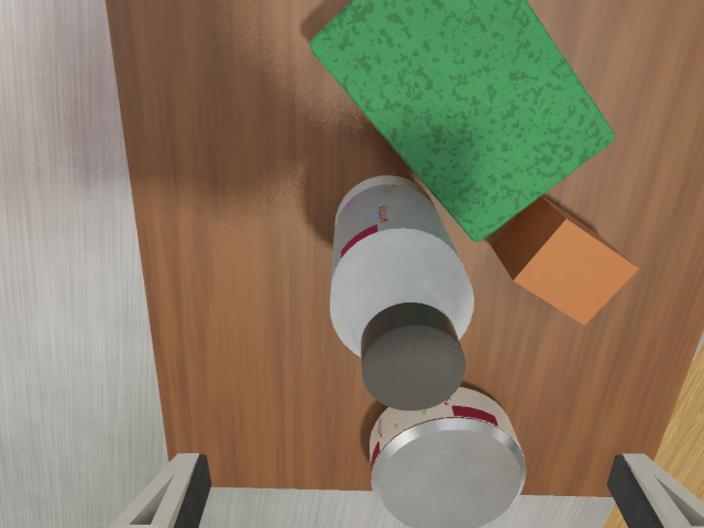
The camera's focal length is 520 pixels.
- Along the viewing direction, how far away is the bottle located at (399, 294)? Answer in cm. No need to be exact.
- Roughly 16 cm.
- Which is nearer in depth, the block located at (562, 260) or the can located at (447, 462)?
- Closer: the block
- How far into the scene is the sponge located at (466, 99), counting from the camera? Answer in cm. No need to be exact.
- Depth: 20 cm.
- The spot at (480, 165): less than 33 cm from camera? Answer yes or no.
- Yes.
